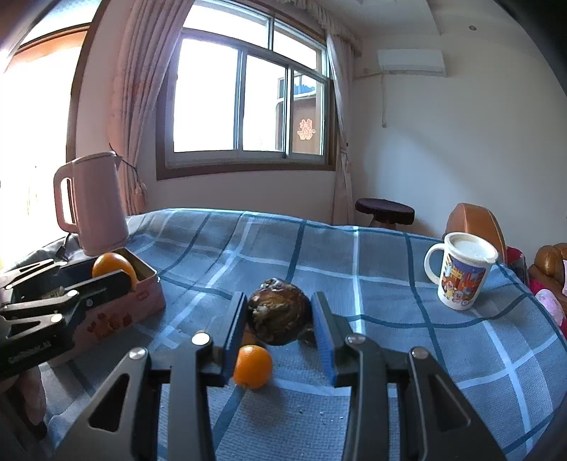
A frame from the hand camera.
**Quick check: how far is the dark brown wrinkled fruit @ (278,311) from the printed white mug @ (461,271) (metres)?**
~0.277 metres

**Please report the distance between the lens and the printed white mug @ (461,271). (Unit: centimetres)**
~21.8 centimetres

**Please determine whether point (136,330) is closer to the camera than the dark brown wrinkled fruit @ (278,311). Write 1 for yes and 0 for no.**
0

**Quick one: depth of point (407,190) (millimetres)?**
~2054 millimetres

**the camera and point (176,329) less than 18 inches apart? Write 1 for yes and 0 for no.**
1

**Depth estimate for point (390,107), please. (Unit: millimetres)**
~1860 millimetres

